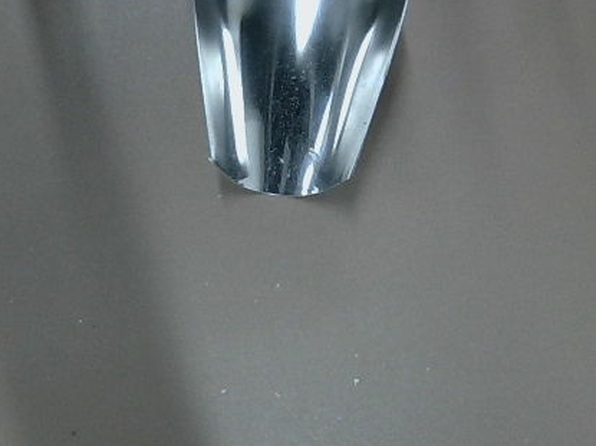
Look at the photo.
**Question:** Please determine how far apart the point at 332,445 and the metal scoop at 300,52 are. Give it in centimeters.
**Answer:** approx. 19.9 cm

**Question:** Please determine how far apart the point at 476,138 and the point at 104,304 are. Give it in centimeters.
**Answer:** approx. 20.8 cm

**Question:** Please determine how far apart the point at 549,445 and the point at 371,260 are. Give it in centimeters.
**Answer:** approx. 13.4 cm

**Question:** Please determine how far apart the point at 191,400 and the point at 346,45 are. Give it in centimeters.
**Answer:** approx. 19.4 cm

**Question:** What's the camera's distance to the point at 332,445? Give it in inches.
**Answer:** approx. 13.6 in

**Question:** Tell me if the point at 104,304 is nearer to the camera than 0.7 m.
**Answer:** yes

